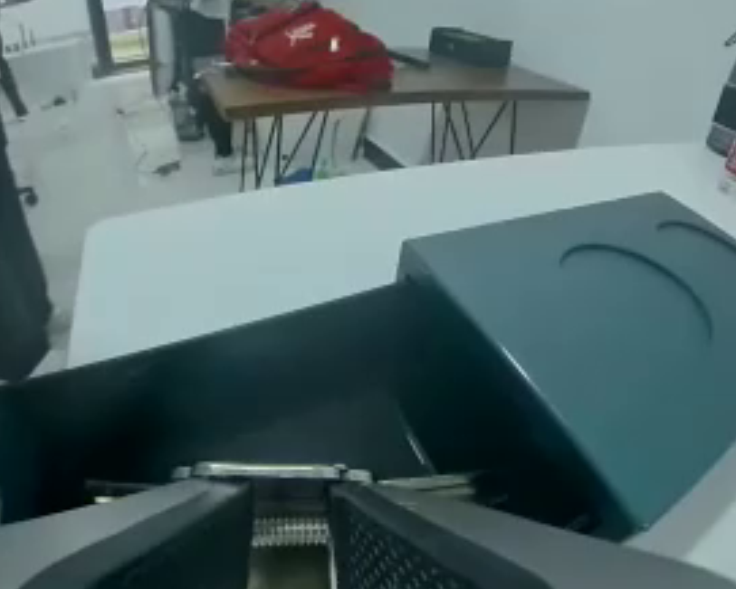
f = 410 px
| camera range to point (664, 118) | 104 centimeters |
| camera range to point (487, 61) | 129 centimeters |
| camera range to point (362, 280) | 32 centimeters |
